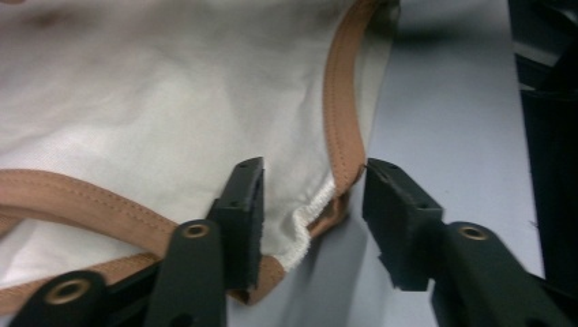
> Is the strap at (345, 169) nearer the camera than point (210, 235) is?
nope
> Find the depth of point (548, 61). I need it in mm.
500 mm
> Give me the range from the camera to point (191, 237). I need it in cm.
6.0 cm
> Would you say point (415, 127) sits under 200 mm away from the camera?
yep
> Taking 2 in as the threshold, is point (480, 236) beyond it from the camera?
yep
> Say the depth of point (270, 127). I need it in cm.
11.0 cm
